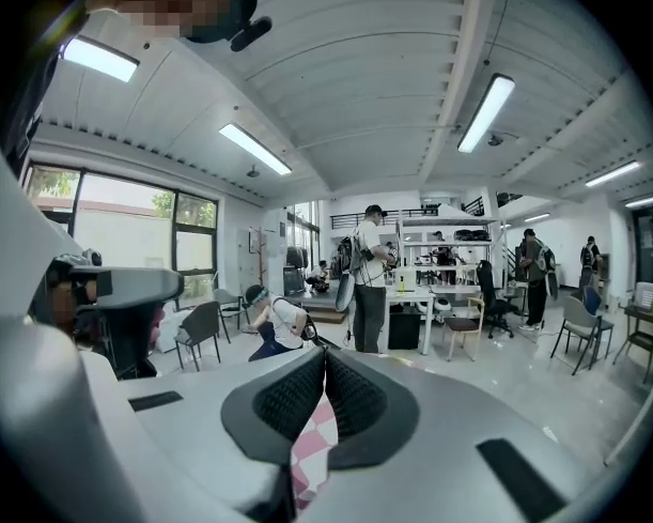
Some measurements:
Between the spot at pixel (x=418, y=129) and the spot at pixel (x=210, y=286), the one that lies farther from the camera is the spot at pixel (x=210, y=286).
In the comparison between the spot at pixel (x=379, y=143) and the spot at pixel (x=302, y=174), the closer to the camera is the spot at pixel (x=379, y=143).
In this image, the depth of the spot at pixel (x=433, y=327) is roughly 2.21 m.
